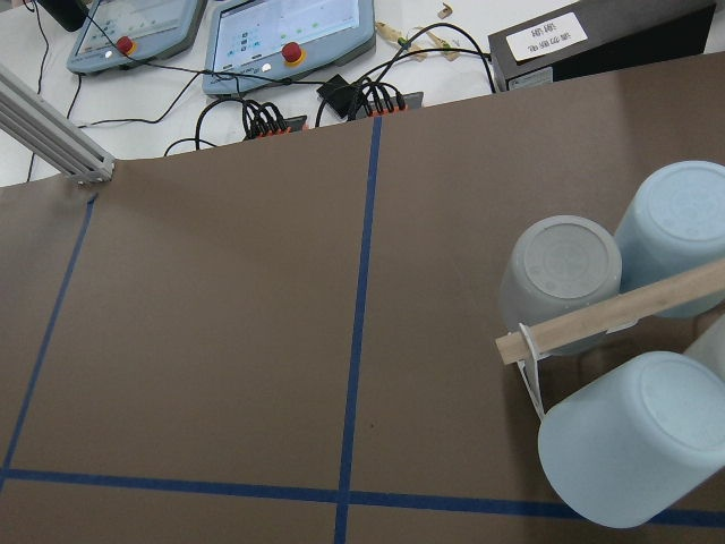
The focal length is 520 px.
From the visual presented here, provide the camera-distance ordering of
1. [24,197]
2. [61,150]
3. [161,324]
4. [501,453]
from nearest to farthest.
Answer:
[501,453], [161,324], [61,150], [24,197]

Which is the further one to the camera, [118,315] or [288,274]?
[118,315]

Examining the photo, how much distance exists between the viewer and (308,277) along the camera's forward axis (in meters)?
0.533

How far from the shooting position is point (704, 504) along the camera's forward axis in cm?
34.7

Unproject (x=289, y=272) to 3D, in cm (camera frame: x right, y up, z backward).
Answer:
(-7.7, -0.2, -54.4)

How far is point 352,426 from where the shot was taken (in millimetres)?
451

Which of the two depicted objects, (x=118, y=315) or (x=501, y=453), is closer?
(x=501, y=453)

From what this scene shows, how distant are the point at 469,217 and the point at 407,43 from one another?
0.379 metres

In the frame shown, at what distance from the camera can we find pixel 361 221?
1.771 ft

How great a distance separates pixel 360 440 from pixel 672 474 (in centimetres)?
25.8

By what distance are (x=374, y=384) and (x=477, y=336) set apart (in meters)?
0.099

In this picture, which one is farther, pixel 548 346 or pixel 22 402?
pixel 22 402

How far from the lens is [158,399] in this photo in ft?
1.744

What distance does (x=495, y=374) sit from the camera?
0.428m

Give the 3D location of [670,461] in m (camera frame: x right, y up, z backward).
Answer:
(0.135, -0.084, -0.230)

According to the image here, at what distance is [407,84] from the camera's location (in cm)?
73.9

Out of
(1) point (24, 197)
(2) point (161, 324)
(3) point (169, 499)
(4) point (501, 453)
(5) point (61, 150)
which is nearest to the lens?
(4) point (501, 453)

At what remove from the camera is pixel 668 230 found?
275mm

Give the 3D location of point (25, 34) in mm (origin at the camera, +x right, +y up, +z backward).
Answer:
(-804, 560, -1236)

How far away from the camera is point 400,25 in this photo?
31.46 inches

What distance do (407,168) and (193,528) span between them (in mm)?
397

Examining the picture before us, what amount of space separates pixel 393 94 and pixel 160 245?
36.0 centimetres

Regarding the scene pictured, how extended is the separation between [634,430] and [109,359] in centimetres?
52.8
